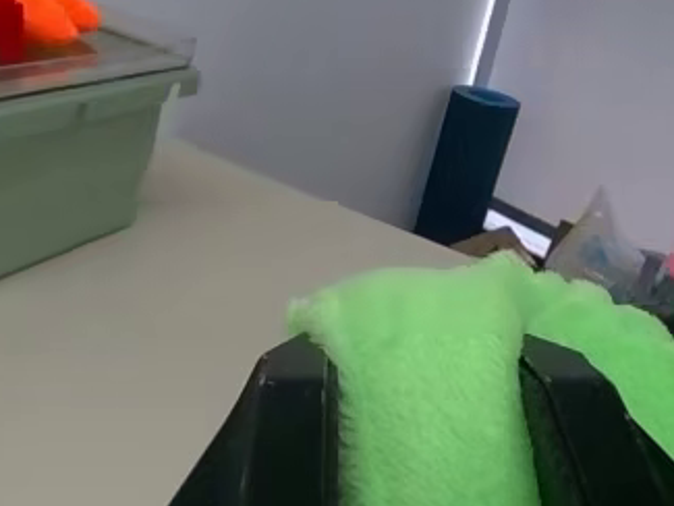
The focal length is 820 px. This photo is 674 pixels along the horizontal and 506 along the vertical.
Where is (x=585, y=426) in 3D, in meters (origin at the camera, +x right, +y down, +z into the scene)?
(0.023, 0.016, 0.074)

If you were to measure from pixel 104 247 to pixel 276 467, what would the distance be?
609mm

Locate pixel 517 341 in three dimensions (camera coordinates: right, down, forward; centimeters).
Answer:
(2.1, 1.0, 9.3)

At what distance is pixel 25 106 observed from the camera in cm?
49.1

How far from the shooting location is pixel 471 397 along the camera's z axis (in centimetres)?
8.3

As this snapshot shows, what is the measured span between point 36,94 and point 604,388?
19.20 inches

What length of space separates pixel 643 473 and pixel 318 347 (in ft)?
0.126

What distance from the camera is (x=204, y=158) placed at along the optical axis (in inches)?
34.42

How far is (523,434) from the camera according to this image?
8.2 centimetres

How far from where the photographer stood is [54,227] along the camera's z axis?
58.7 cm

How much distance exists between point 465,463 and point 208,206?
0.706 m

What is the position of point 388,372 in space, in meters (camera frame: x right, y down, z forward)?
(0.005, 0.013, 0.087)

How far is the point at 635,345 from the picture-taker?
4.12 inches

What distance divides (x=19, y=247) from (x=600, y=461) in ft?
1.816

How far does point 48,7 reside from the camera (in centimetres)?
57.0

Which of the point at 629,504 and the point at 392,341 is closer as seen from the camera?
the point at 629,504

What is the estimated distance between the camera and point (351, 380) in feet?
0.288

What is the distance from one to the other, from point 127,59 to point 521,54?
3.293 ft

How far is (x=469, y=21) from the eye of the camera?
1462 mm
